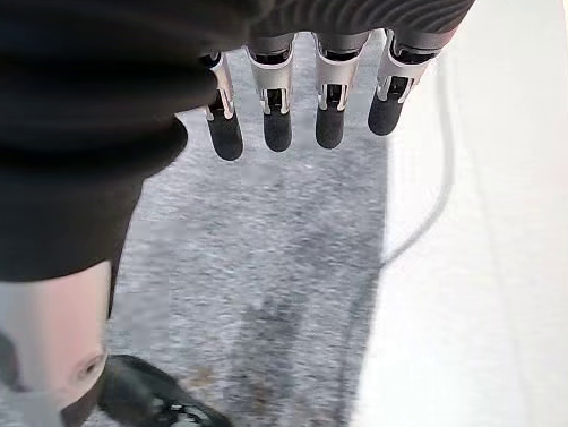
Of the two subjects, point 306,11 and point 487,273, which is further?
point 487,273

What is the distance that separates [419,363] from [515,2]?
97.0cm

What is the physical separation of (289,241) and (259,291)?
0.09 m

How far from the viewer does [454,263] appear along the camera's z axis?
618mm

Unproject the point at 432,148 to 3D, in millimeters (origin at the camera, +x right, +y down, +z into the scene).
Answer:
(299, -128, 711)

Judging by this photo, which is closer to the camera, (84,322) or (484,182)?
(84,322)

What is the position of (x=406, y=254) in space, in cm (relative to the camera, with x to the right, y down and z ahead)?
(21.4, 7.2, 61.3)

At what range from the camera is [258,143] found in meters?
0.65

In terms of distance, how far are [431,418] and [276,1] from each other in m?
0.61

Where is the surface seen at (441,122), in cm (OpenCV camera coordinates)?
(33.0, -18.8, 74.3)

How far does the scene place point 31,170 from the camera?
0.04m

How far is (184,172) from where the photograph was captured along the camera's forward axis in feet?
1.99

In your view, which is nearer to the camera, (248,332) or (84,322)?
(84,322)

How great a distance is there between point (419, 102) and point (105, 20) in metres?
0.81

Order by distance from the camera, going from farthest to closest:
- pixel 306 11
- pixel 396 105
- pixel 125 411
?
pixel 125 411
pixel 396 105
pixel 306 11

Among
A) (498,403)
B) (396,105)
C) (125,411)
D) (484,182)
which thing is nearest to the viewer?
(396,105)

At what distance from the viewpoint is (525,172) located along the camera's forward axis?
719mm

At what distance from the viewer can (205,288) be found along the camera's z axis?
53.8 centimetres

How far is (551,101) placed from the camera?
0.81 metres

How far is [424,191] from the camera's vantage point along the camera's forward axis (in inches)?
26.32

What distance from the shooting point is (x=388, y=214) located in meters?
0.64

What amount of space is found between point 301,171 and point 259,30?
536mm

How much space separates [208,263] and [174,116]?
51.6 cm
